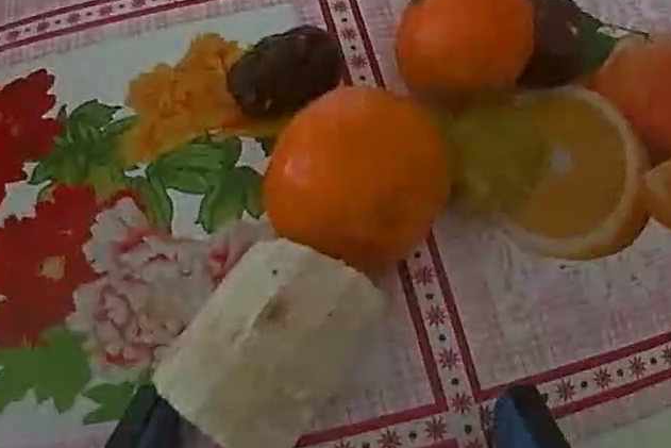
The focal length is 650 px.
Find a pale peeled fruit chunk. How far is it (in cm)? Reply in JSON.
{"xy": [277, 338], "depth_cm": 10.3}
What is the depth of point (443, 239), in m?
0.14
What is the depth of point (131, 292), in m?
0.13
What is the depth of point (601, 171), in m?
0.15
